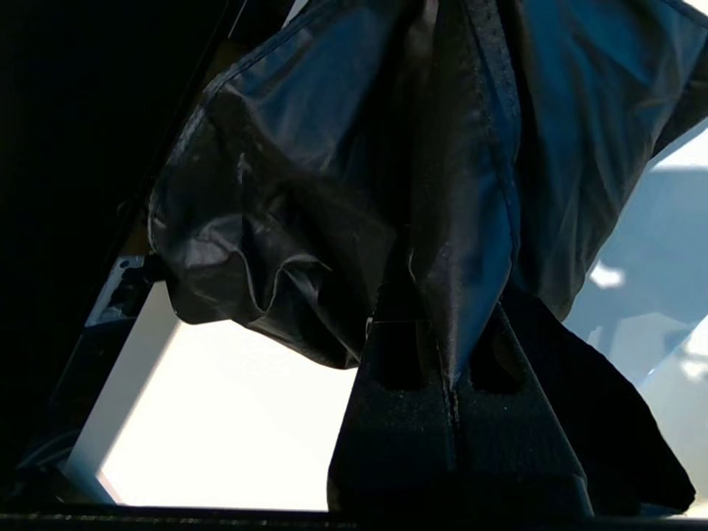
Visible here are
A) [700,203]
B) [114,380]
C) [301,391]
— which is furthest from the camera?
[114,380]

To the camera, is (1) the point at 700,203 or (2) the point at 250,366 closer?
(1) the point at 700,203

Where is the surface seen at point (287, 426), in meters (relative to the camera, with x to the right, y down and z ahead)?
(-0.044, 0.108, 0.320)

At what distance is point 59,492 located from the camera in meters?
0.40

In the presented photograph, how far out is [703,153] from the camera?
20.4cm

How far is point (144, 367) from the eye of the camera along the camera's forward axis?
0.37 meters

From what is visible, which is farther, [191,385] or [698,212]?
[191,385]

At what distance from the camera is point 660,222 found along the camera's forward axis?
0.702 feet

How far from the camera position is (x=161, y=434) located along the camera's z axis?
0.37 metres

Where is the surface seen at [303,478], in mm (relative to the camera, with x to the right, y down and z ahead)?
(-33, 141, 316)

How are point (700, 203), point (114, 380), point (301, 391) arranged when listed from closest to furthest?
point (700, 203) < point (301, 391) < point (114, 380)

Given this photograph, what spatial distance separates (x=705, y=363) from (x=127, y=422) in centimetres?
43.4

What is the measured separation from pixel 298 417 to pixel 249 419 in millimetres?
40

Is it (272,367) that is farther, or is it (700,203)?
(272,367)

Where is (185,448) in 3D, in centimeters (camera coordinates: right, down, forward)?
(-12.5, 13.6, 36.2)

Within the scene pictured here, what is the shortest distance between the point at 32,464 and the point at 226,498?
18.0 cm

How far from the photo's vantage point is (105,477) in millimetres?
402

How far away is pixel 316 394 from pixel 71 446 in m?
0.26

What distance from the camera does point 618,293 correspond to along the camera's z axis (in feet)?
0.73

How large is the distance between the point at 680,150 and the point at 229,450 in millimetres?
332

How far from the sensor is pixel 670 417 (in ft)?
1.08

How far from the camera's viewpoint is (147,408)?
1.224 ft

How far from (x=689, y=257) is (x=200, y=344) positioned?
30.5 cm
